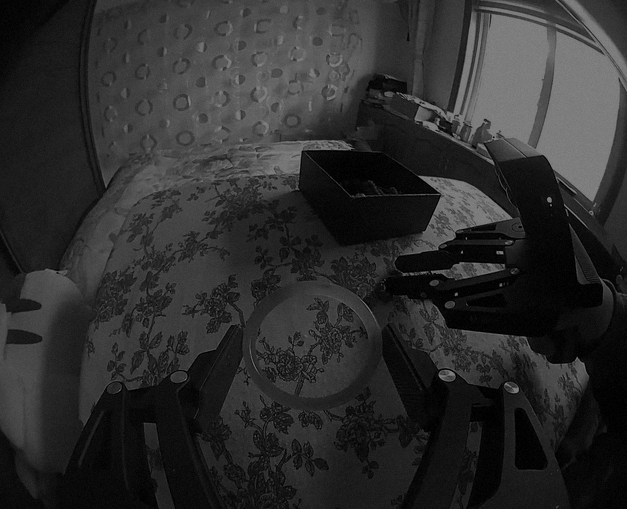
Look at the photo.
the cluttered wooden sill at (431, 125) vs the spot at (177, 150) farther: cluttered wooden sill at (431, 125)
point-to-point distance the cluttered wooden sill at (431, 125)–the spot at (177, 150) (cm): 170.6
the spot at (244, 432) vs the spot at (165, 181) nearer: spot at (244, 432)
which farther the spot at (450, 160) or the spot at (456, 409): spot at (450, 160)
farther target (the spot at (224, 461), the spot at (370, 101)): spot at (370, 101)
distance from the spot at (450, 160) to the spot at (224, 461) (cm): 170.5
